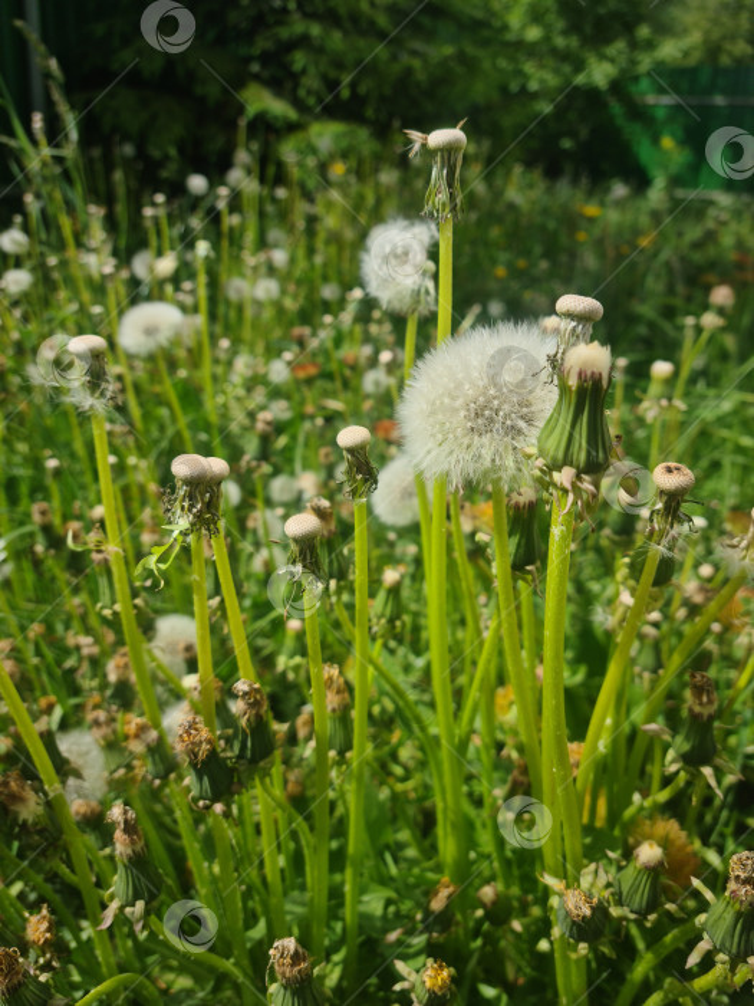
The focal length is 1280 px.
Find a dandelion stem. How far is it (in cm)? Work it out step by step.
Position in the image: (358, 737)
Edge pixels: (349, 975), (362, 500)
Size in pixels = √((362 − 349)² + (975 − 500)²) = 475 px
Physical size ≈ 14.0 cm
Distance from the camera = focal length × physical size / size in pixels = 1280 × 14.0 / 475 = 37.7 cm
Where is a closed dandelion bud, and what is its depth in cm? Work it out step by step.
Position in the image: (579, 413)
Edge pixels: (572, 467), (589, 342)
Size in pixels = √((589 − 572)² + (467 − 342)²) = 126 px
Physical size ≈ 2.8 cm
Distance from the camera = focal length × physical size / size in pixels = 1280 × 2.8 / 126 = 28.4 cm
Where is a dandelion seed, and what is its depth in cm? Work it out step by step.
Position in the image: (477, 405)
Edge pixels: (424, 476), (536, 325)
Size in pixels = √((536 − 424)² + (476 − 325)²) = 188 px
Physical size ≈ 5.0 cm
Distance from the camera = focal length × physical size / size in pixels = 1280 × 5.0 / 188 = 34.0 cm
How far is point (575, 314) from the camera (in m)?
0.299
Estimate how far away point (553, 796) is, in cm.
35.5
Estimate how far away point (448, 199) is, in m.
0.338
